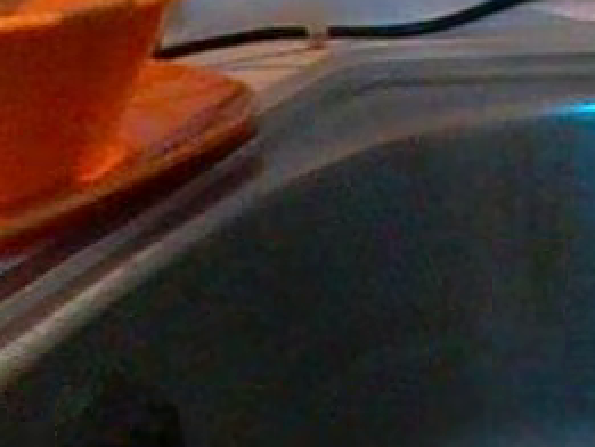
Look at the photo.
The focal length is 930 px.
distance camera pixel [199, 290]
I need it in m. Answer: 0.284
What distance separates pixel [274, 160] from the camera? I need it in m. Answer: 0.325
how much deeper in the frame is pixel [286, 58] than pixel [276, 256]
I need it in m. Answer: 0.128
